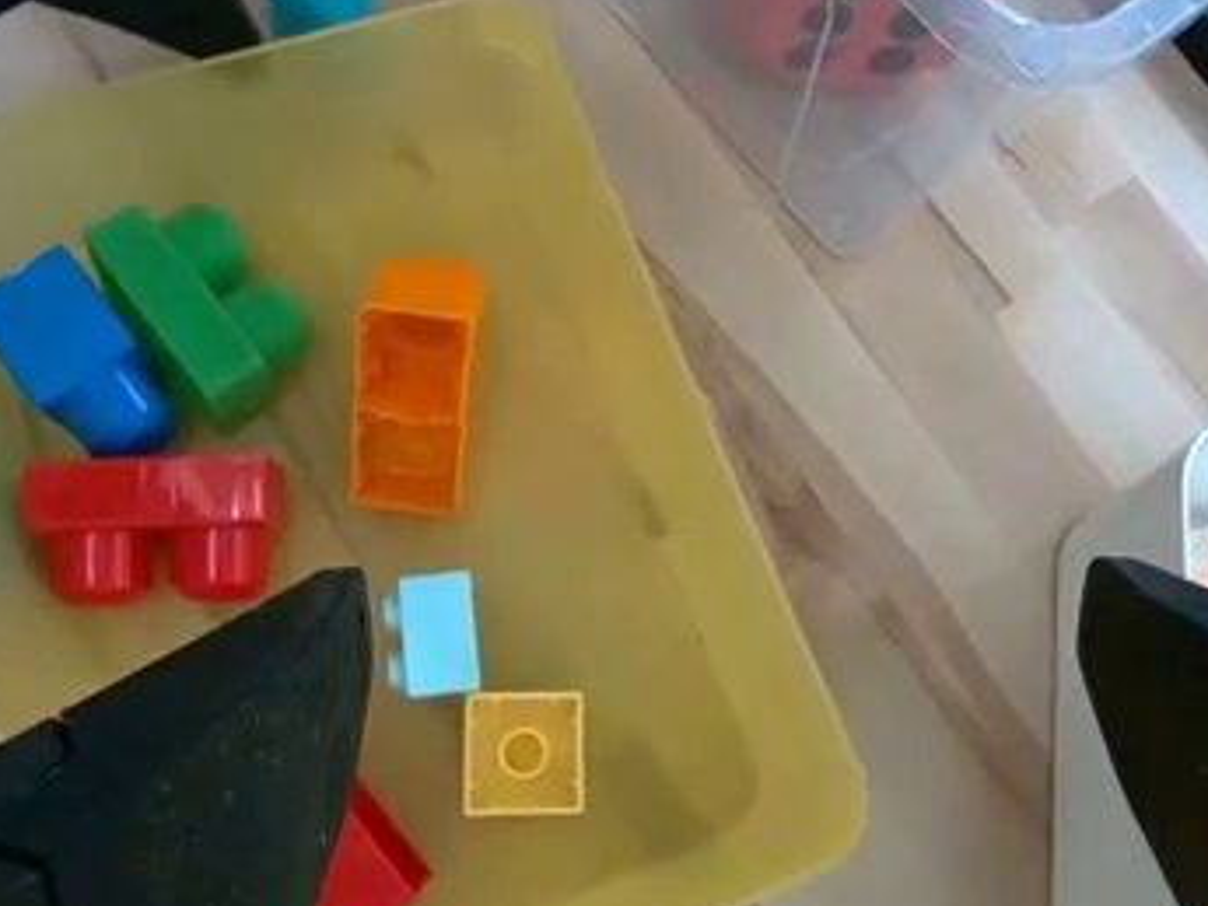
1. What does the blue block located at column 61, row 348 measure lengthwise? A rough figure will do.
~59 millimetres.
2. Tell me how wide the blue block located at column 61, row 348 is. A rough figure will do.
~32 millimetres.
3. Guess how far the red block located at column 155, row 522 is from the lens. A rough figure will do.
~304 millimetres.
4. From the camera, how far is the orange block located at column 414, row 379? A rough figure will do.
~325 millimetres.
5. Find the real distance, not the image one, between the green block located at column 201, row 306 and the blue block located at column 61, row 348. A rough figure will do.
~38 millimetres.
